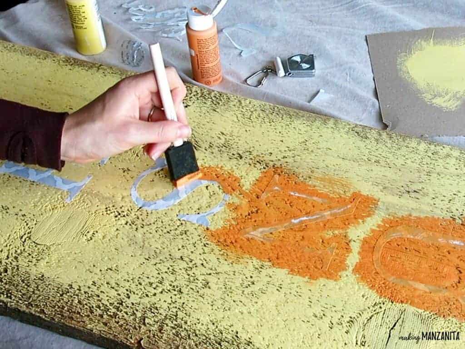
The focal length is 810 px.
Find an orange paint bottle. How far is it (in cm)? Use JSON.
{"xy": [204, 44], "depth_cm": 99.1}
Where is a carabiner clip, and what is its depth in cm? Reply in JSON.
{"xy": [258, 73], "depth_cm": 105.4}
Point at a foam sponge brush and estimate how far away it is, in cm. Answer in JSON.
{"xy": [179, 147], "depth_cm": 85.8}
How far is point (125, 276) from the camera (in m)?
0.81
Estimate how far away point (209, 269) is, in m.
0.81
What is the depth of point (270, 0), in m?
1.17
